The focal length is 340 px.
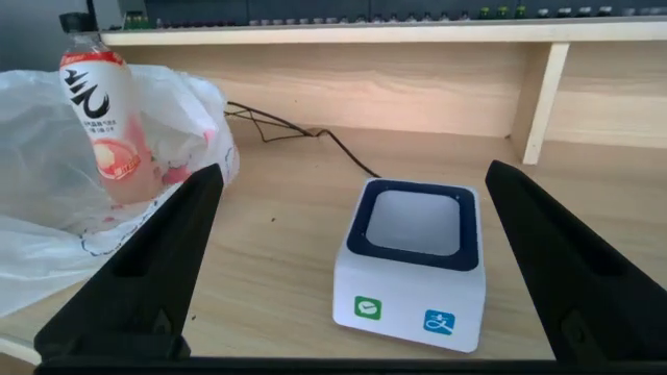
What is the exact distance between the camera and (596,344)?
7.1 centimetres

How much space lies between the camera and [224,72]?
0.625 m

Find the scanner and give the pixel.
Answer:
(411, 265)

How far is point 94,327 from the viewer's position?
6.2 centimetres

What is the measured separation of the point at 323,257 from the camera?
0.304 metres

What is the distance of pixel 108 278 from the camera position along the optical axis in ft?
0.236

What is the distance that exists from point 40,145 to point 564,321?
536mm

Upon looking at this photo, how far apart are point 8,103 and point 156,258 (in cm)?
42.0

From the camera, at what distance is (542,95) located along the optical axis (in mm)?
417

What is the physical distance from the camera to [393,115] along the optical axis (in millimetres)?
566

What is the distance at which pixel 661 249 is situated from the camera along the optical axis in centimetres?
29.6

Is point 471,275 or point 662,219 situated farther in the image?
point 662,219

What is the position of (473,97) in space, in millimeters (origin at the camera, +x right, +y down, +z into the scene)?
(213, -136, 513)

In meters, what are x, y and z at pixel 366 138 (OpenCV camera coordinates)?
(0.054, -0.080, 0.550)

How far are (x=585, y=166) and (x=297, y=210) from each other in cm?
36.5

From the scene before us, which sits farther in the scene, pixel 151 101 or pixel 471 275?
pixel 151 101

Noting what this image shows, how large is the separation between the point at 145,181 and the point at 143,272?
37.2 cm
